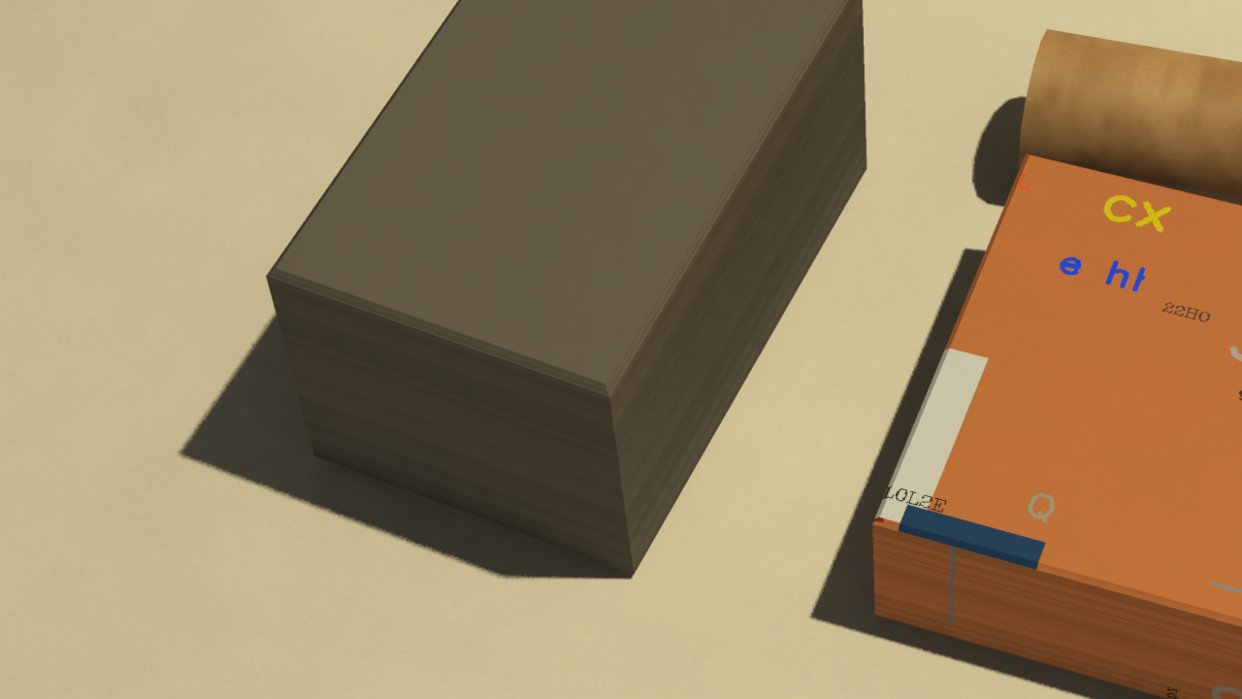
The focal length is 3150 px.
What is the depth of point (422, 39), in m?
0.569
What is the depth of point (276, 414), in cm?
52.0
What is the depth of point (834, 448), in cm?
50.7
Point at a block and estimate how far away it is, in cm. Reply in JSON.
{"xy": [571, 252], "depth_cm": 47.2}
